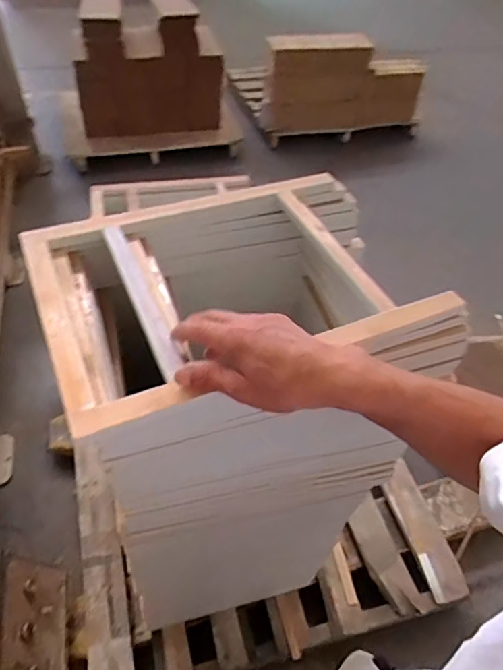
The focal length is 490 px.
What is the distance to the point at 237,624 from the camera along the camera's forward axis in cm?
122.5

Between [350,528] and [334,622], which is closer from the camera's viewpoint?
[334,622]

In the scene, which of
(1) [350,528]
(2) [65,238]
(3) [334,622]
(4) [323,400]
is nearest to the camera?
(4) [323,400]

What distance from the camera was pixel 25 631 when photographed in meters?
1.063

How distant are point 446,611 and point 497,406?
1.148 metres

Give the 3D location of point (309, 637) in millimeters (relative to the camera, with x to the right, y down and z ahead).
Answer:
(146, 756, 1219)

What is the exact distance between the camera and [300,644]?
3.956 ft

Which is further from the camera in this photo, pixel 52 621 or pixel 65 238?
pixel 52 621

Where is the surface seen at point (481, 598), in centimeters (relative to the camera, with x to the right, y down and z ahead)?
(66.5, 76.2, 140.8)

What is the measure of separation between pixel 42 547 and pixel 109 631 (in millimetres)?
414

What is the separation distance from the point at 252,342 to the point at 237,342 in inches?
0.49

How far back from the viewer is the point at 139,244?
570 millimetres

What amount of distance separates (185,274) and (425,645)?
3.893ft

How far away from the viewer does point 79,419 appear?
387 mm

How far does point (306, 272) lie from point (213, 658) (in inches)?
40.76

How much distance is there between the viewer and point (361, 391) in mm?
371

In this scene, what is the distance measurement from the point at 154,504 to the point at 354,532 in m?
0.912

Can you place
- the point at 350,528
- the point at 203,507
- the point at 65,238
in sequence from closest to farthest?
the point at 65,238, the point at 203,507, the point at 350,528

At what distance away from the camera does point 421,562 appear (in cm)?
136.7

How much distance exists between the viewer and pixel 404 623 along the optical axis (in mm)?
1270

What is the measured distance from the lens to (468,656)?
25.2cm

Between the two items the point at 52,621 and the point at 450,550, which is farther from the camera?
the point at 450,550

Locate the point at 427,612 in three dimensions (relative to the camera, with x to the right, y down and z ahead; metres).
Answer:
(0.460, 0.724, 1.272)
